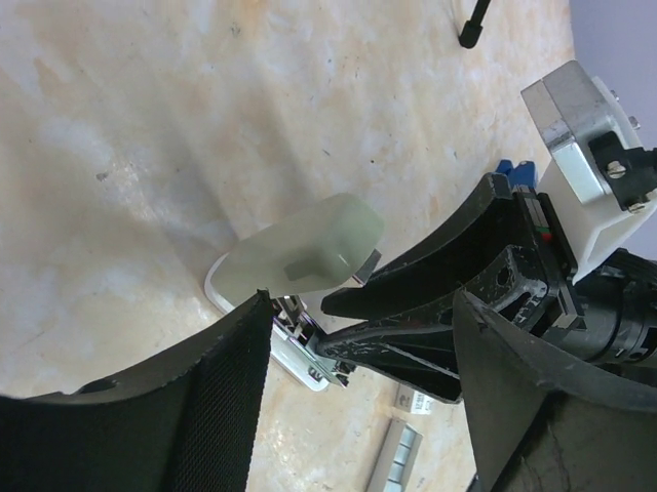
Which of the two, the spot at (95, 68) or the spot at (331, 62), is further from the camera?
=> The more distant is the spot at (331, 62).
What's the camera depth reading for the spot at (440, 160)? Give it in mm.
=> Around 367 mm.
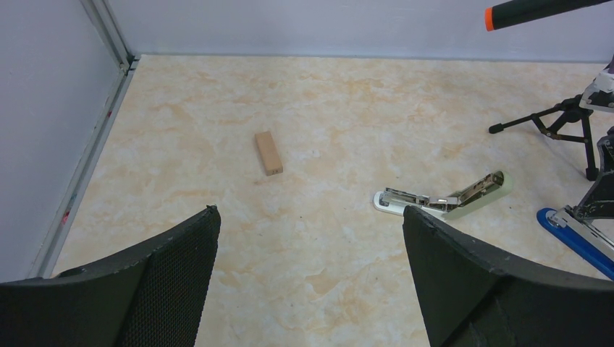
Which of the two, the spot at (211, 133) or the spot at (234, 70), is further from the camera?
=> The more distant is the spot at (234, 70).
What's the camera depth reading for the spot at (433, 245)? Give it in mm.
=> Around 112 mm.
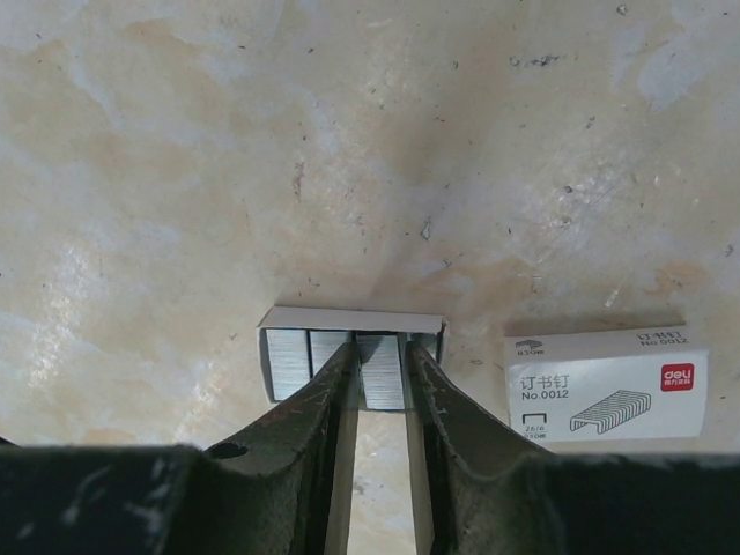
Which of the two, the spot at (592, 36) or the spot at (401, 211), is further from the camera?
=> The more distant is the spot at (401, 211).
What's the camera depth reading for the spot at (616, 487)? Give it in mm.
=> Around 32 mm.
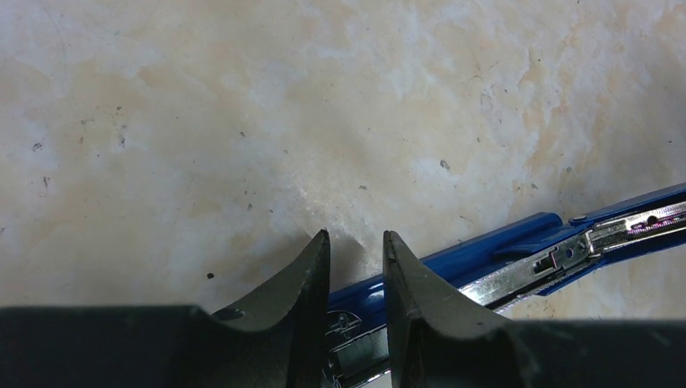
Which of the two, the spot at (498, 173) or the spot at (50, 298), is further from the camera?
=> The more distant is the spot at (498, 173).
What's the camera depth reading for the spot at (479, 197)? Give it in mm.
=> Around 189 mm.
